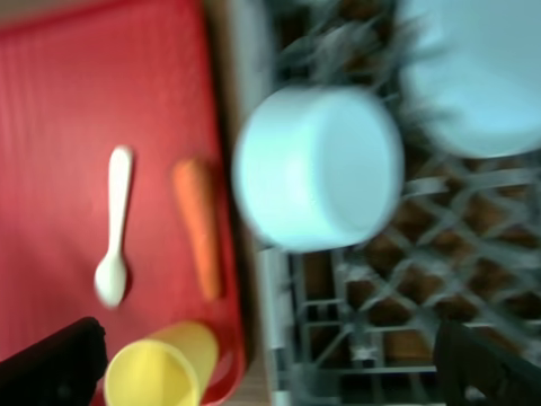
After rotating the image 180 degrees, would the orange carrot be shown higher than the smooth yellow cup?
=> no
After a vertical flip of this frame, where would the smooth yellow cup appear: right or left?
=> left
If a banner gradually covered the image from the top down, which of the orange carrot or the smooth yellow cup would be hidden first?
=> the orange carrot
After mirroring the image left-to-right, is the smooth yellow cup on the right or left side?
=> right
